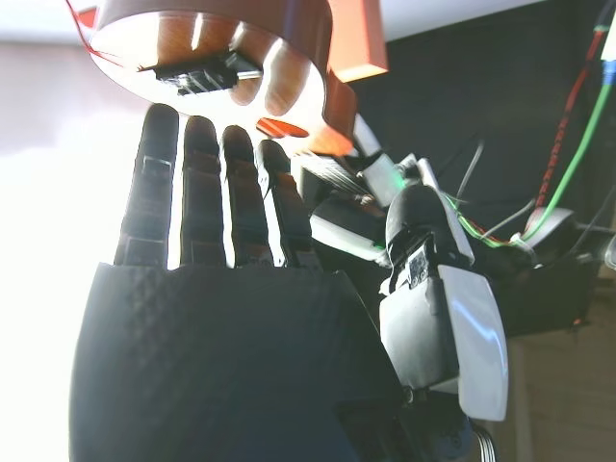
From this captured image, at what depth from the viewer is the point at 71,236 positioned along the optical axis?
1.253 feet

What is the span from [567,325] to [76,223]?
4.165 ft

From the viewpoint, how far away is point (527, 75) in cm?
68.3

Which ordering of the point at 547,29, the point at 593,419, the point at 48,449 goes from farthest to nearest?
the point at 593,419 → the point at 547,29 → the point at 48,449

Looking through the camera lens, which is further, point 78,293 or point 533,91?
point 533,91

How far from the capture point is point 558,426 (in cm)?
192.0

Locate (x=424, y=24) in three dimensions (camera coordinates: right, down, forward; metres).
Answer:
(0.253, -0.478, 0.657)

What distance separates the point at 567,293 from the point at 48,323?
1213mm

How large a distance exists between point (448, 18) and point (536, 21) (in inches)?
7.64

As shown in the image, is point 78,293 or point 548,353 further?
point 548,353

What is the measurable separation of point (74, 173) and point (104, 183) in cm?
3.6

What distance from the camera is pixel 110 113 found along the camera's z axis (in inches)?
16.16

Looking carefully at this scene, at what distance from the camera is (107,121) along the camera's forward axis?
408 mm

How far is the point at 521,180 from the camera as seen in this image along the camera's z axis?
78.4 centimetres

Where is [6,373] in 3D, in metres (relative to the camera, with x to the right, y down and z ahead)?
(-0.349, 0.154, 0.329)

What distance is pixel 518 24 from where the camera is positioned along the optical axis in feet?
2.116

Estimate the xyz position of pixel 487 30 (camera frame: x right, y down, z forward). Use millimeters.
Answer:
(402, -477, 668)

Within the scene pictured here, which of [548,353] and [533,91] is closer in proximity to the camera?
[533,91]

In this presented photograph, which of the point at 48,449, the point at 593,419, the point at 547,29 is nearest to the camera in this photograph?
the point at 48,449

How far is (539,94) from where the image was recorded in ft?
2.276

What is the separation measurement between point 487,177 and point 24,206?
3.057 ft

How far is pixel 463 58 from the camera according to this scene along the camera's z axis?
2.307 feet

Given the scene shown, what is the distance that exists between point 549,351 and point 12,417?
2.909 metres
